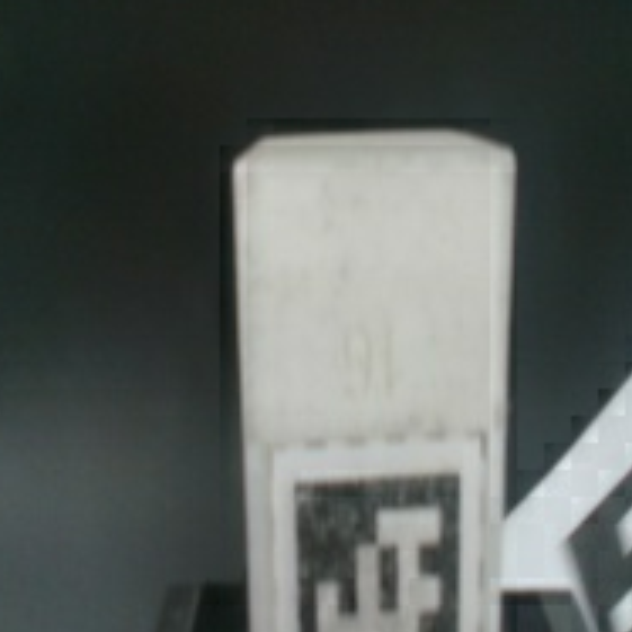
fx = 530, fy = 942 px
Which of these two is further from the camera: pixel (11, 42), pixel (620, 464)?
Pixel (620, 464)

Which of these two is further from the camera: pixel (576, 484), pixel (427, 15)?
Pixel (576, 484)

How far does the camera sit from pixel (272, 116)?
9.2 cm

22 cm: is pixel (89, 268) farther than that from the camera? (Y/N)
N

